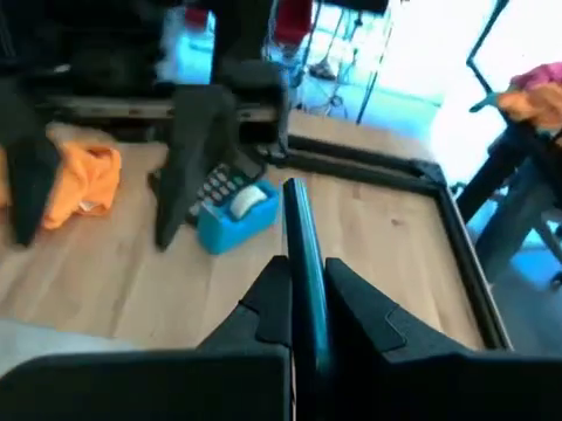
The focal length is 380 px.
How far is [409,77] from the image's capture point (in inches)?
126.22

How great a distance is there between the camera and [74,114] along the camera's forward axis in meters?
0.19

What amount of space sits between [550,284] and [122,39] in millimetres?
2187

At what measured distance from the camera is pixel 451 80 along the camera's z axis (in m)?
3.38

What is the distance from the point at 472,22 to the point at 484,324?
3579 mm

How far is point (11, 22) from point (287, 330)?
65.3 centimetres

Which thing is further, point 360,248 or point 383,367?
point 360,248

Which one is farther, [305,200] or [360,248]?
[360,248]

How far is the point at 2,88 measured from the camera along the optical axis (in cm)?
16.7

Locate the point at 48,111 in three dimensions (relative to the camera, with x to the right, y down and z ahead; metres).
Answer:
(-0.118, -0.050, 0.190)

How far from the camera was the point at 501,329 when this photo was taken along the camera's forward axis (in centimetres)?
49.9

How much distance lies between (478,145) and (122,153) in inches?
103.23

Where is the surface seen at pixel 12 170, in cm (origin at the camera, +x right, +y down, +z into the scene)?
(-12.1, -1.8, 16.8)

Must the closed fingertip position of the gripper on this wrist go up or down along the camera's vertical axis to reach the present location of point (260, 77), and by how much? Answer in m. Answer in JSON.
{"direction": "up", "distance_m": 0.085}

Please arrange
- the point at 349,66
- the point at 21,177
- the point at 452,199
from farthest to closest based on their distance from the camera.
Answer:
the point at 349,66
the point at 452,199
the point at 21,177

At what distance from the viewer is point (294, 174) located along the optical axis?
2.138ft

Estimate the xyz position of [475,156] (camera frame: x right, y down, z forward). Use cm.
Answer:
(129.8, -36.2, 251.3)

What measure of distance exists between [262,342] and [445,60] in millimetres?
4080

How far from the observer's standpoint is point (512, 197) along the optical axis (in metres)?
1.50

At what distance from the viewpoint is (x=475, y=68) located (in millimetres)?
1349

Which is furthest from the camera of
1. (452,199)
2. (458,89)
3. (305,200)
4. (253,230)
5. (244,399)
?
(458,89)

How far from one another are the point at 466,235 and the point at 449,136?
229.9cm

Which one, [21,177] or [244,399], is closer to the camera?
[244,399]

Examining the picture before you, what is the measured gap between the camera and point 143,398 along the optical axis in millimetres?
36

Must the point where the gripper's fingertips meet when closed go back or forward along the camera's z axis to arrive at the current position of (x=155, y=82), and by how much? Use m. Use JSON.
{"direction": "forward", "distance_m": 0.082}

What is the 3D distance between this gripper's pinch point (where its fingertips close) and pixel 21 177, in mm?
148

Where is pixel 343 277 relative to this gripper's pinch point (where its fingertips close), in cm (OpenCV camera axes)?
(0.5, -0.3, -2.0)
